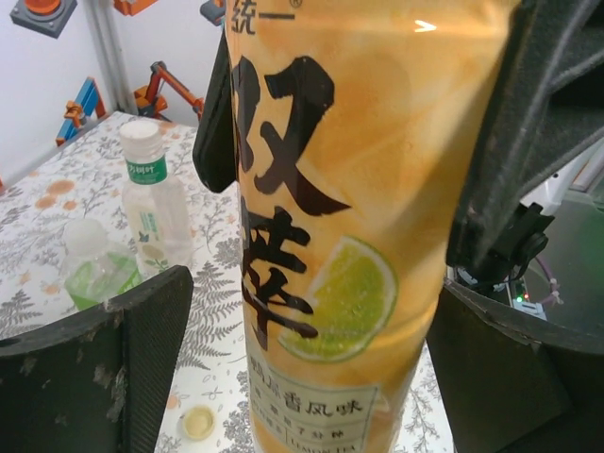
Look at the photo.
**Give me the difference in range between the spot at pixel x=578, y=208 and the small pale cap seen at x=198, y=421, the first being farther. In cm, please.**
around 31.7 centimeters

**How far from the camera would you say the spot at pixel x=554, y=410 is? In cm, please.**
around 6.9 centimeters

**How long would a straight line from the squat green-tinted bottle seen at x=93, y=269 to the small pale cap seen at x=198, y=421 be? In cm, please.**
around 18.2 centimeters

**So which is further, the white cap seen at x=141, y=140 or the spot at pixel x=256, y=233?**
the white cap seen at x=141, y=140

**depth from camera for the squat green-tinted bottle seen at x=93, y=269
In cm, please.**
around 34.5 centimeters

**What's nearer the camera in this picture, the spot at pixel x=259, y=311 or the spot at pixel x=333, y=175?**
the spot at pixel x=333, y=175

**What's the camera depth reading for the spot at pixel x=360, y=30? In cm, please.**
around 5.8 centimeters

